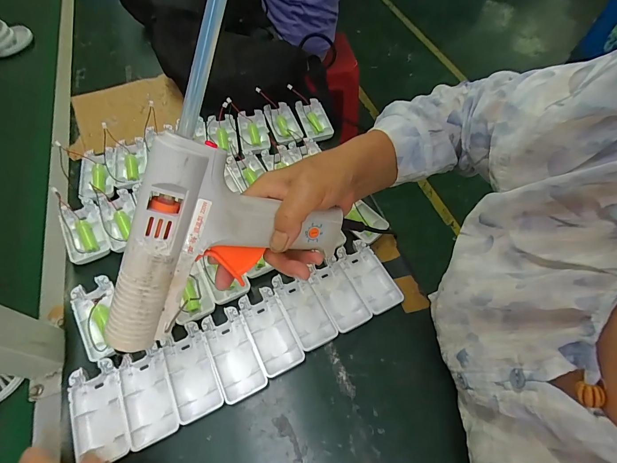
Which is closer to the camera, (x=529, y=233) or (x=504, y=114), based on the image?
(x=529, y=233)

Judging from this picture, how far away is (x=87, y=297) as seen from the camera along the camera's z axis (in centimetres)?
38.0

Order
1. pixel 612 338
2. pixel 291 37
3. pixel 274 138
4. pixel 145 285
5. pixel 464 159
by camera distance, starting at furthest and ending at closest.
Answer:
pixel 291 37, pixel 274 138, pixel 464 159, pixel 145 285, pixel 612 338

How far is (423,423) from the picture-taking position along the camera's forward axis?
1.098 ft

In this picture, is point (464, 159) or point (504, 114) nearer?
point (504, 114)

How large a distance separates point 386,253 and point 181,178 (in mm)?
292

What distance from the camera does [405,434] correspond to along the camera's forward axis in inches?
13.00

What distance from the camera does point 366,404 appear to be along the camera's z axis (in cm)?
34.5

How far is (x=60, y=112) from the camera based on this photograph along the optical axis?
21.22 inches

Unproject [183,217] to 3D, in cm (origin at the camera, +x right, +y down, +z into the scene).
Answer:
(-9.0, -1.0, 23.9)

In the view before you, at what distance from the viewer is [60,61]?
1.977ft

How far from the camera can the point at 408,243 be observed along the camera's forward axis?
4.460ft

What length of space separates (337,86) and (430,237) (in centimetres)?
68.8

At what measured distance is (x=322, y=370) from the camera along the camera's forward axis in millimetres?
361

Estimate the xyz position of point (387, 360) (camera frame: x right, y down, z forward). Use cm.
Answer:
(8.8, 14.3, 36.9)

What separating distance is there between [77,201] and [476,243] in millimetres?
492

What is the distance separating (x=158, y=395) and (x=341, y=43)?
1.08 metres

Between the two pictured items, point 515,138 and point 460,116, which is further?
point 460,116

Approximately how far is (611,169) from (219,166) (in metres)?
0.24

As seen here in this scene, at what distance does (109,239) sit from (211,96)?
263mm

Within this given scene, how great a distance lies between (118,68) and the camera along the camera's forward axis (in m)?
0.61

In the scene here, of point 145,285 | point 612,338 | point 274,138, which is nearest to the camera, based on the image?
point 612,338

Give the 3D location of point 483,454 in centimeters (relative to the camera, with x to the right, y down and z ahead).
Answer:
(13.9, 17.7, 26.4)
